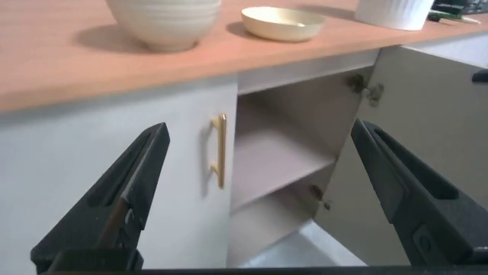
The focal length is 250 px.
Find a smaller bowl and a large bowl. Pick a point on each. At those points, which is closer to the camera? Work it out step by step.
Smaller bowl: at (282, 25), depth ~ 37.4 cm
Large bowl: at (168, 23), depth ~ 27.4 cm
Comparison: 27.4 < 37.4
Closer: large bowl
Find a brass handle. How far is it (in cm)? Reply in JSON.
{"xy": [219, 121], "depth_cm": 36.4}
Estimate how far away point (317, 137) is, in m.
0.775
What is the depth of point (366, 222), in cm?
71.6
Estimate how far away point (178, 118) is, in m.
0.320
